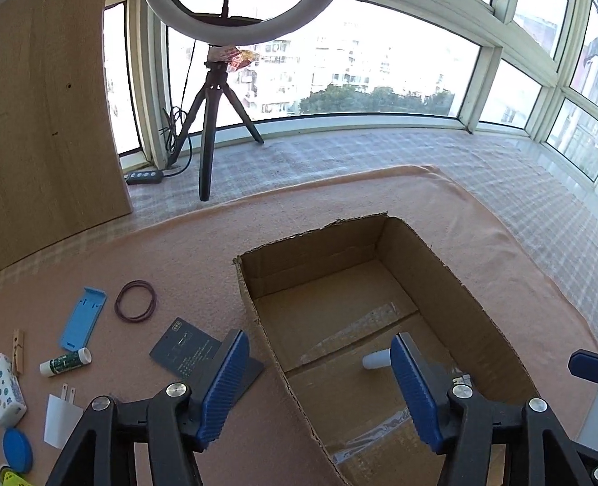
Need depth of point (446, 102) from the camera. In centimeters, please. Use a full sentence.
The distance from the camera to point (446, 102) is 70.9 cm.
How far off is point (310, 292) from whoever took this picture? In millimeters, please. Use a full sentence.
Measured from the camera, point (310, 292) is 276 mm away.
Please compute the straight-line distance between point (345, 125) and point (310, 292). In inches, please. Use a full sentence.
The actual distance between point (345, 125) and point (310, 292) is close to 17.9 in.
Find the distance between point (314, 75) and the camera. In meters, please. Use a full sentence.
In camera coordinates, point (314, 75) has a depth of 0.522 m.
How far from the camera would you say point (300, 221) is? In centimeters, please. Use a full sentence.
From the viewpoint of this photo, point (300, 221) is 35.6 cm away.
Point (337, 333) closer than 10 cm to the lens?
No.
